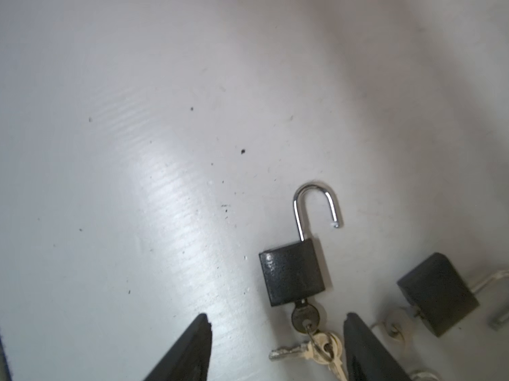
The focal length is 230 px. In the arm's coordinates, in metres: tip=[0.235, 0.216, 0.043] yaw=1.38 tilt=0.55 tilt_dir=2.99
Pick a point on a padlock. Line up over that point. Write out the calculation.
Padlock: pixel (288, 263)
Where the gripper would land: (276, 300)
Offset right in the image: about 0.007 m
Offset up in the image: about 0.018 m
Image right, in the arm's axes = (cos(yaw), sin(yaw)) = (cos(1.38), sin(1.38)) = (0.190, 0.982)
Image up, in the arm's axes = (-sin(yaw), cos(yaw)) = (-0.982, 0.190)
Move = offset right * image right + offset up * image up = 0.007 * (0.190, 0.982) + 0.018 * (-0.982, 0.190) = (-0.016, 0.010) m
Goal = tip + move = (0.235, 0.216) + (-0.016, 0.010) = (0.219, 0.226) m
Length of the move = sqrt((-0.016)^2 + 0.010^2) = 0.019 m
Lined up to begin with (within 0.02 m)? 0.019 < 0.02, so yes
